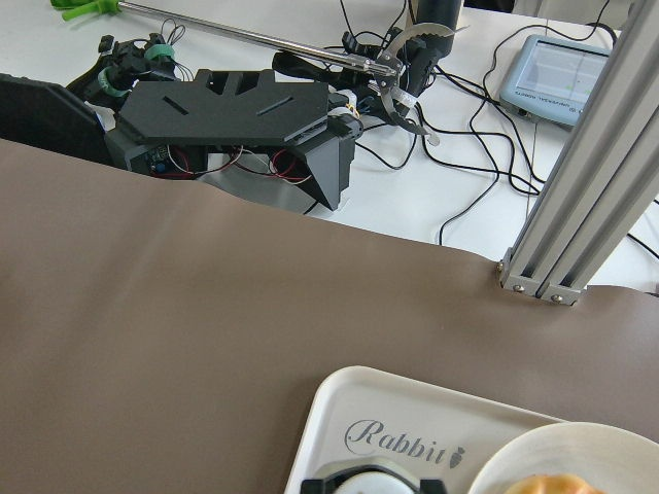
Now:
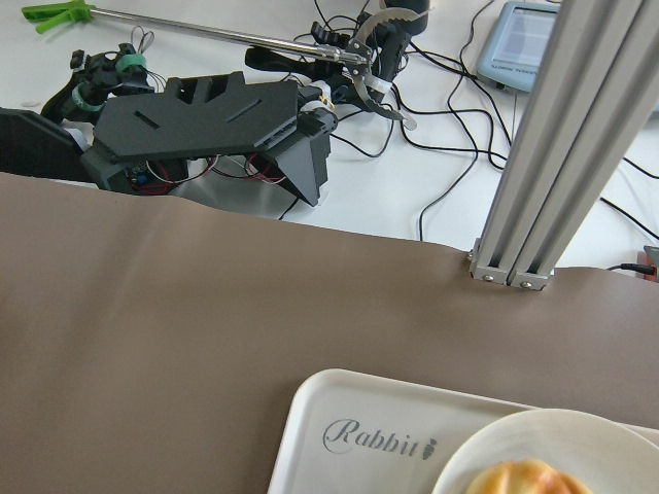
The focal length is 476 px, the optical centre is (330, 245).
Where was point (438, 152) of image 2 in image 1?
[459, 170]
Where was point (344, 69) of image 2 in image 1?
[371, 81]
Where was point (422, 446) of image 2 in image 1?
[449, 453]
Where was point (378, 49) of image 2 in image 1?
[407, 64]
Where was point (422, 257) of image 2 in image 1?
[451, 263]
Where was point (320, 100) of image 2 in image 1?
[347, 107]
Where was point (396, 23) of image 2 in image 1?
[428, 39]
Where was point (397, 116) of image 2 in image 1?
[421, 131]
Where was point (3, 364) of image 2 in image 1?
[5, 336]
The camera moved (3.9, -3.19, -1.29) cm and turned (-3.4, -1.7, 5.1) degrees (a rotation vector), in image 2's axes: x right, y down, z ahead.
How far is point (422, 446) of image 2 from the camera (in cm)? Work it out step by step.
Match in image 1: (449, 453)
Lens distortion: small
Without the rotation = (449, 453) rotated by (3.4, 1.7, -5.1) degrees = (478, 410)
Parallax in x = 478 − 422 = 56 px
Pixels from centre = 478 − 330 = 148 px
Depth = (focal length × move right − pixels from centre × move ahead) ÷ parallax = (476 × 3.9 − 148 × (-1.29)) ÷ 56 = (1856.4 − (-190.92)) ÷ 56 = 2047.32 ÷ 56 = 36.6 cm
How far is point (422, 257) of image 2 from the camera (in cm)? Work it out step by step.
Match in image 1: (451, 263)
Lens distortion: small
Without the rotation = (451, 263) rotated by (3.4, 1.7, -5.1) degrees = (466, 223)
Parallax in x = 466 − 422 = 44 px
Pixels from centre = 466 − 330 = 136 px
Depth = (focal length × move right − pixels from centre × move ahead) ÷ parallax = (476 × 3.9 − 136 × (-1.29)) ÷ 44 = (1856.4 − (-175.44)) ÷ 44 = 2031.84 ÷ 44 = 46.2 cm
